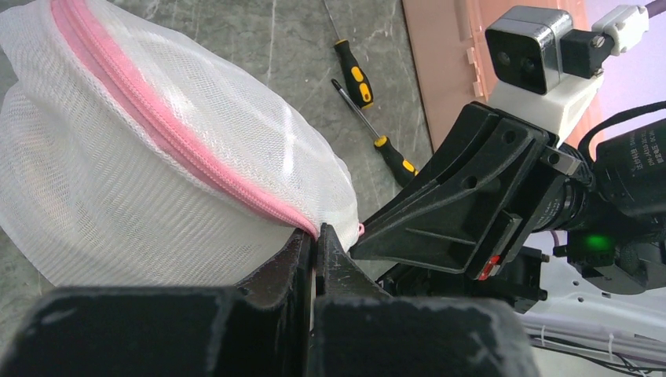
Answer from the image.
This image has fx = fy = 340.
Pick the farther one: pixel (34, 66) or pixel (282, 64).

Of pixel (34, 66) and pixel (282, 64), the one with the larger depth is pixel (282, 64).

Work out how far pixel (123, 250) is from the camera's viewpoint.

Along the camera's viewing axis, pixel (123, 250) is 12.3 cm out.

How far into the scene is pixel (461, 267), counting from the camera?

Along the camera's viewing axis, pixel (461, 267) is 22.0 cm out.

